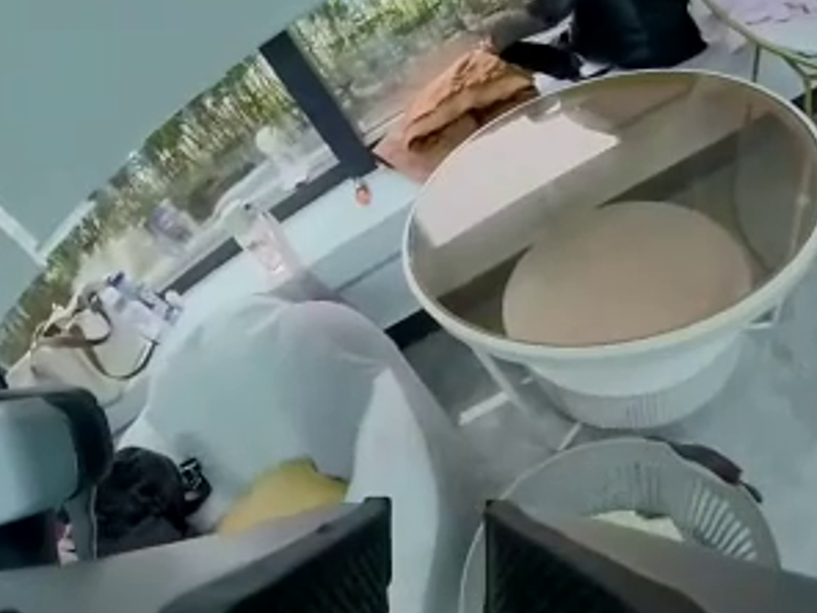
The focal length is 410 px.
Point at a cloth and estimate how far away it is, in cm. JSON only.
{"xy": [478, 86], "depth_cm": 80.8}
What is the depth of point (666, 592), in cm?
5.8
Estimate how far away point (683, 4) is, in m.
0.644
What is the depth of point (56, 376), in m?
0.899
